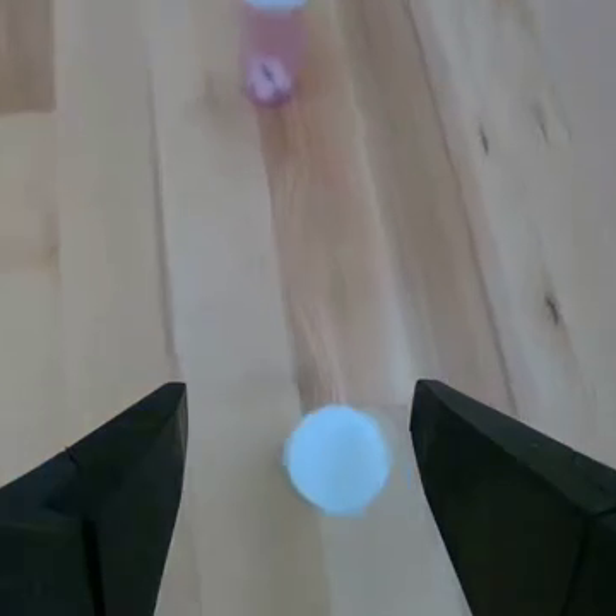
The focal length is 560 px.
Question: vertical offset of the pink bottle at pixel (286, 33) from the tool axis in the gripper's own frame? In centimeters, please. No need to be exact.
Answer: The up/down offset of the pink bottle at pixel (286, 33) from the tool axis, in the gripper's own frame, is 8 centimetres up.

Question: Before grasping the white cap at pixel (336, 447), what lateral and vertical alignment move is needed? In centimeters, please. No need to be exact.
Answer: Needs 1 centimetre right and 3 centimetres down to point at the white cap at pixel (336, 447).

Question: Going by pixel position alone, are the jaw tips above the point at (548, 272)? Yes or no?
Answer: No.

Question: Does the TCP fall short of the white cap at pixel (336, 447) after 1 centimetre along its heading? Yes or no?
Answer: yes

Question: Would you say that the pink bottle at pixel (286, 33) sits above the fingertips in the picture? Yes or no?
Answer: Yes.

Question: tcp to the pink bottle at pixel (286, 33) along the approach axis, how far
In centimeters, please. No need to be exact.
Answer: Approximately 13 centimetres.

